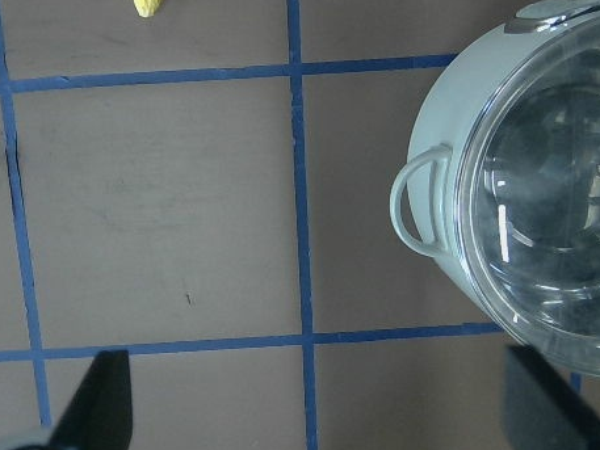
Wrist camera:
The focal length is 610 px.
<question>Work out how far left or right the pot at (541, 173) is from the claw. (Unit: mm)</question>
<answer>right: 202</answer>
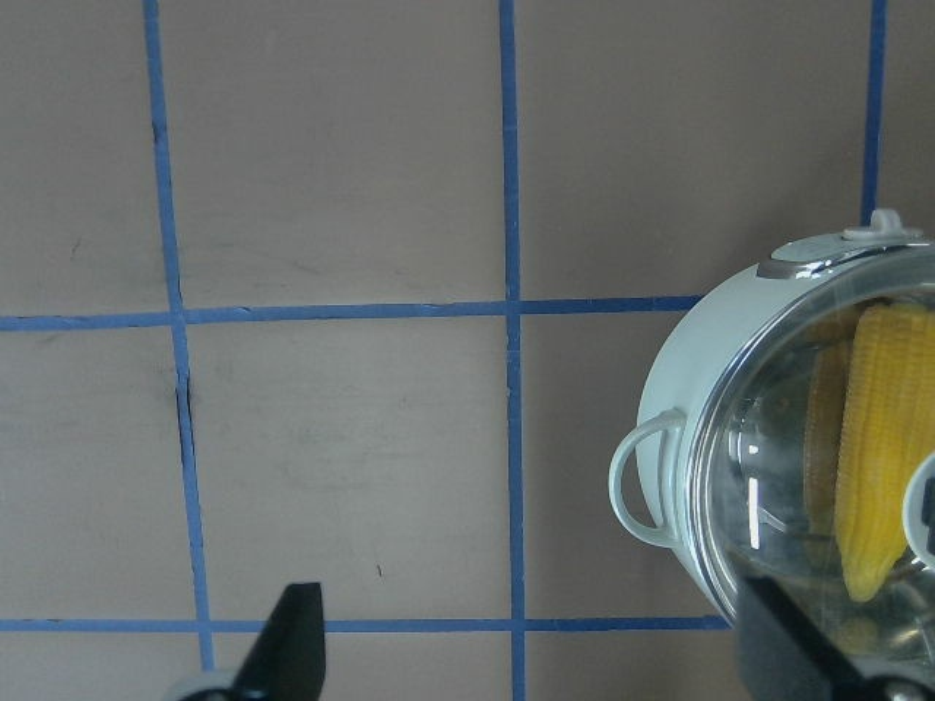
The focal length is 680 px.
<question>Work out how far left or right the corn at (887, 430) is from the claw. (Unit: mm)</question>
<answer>right: 223</answer>
